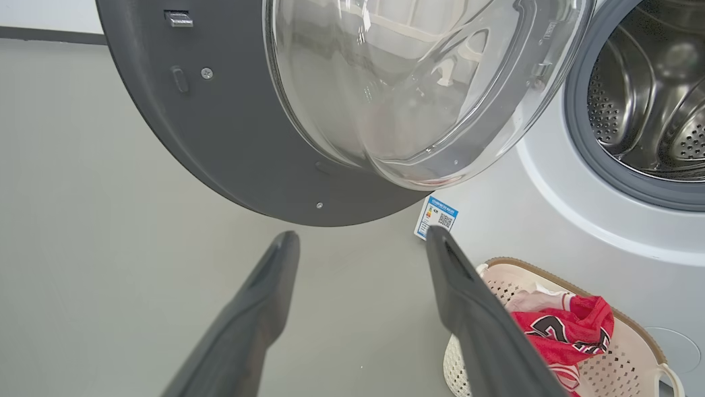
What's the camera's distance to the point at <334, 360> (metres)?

0.498m

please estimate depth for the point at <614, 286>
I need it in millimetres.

489mm

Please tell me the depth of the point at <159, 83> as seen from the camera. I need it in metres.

0.188m

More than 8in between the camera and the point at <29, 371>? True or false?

True

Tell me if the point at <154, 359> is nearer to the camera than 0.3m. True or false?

False

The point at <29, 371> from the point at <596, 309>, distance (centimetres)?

72.5cm

